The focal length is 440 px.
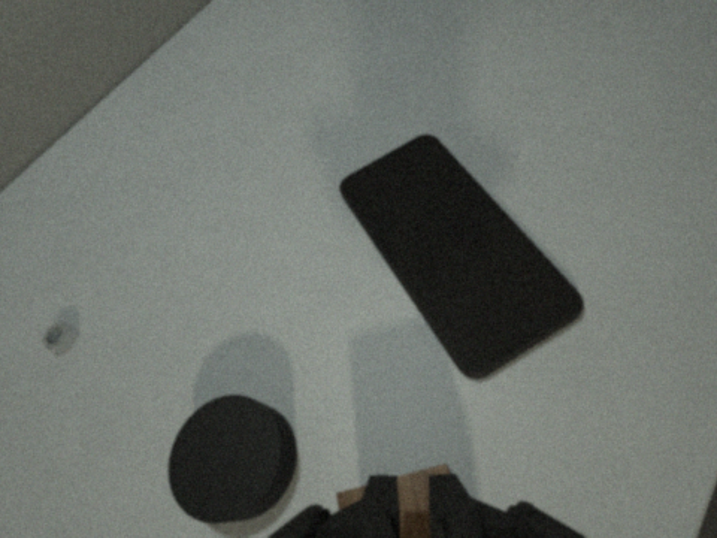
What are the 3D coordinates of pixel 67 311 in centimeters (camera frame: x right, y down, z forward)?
(-19.2, 2.8, 30.4)

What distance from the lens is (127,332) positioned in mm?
286

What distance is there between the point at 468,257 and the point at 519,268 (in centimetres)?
2.8

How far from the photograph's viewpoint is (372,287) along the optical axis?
0.26 meters

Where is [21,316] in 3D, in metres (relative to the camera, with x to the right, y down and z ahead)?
(-0.226, 0.032, 0.311)

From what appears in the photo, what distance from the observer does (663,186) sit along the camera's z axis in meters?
0.25

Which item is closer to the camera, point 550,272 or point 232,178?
point 550,272

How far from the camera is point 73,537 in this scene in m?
0.23

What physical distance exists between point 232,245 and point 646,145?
0.887ft

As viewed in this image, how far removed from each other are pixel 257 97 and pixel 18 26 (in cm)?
31.1

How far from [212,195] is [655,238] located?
11.19 inches

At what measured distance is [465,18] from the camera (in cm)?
35.5

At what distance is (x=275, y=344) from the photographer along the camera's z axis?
260mm

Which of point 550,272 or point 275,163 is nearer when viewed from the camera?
point 550,272

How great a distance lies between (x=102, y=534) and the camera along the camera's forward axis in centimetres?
23.3

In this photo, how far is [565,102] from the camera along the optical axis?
0.967 feet
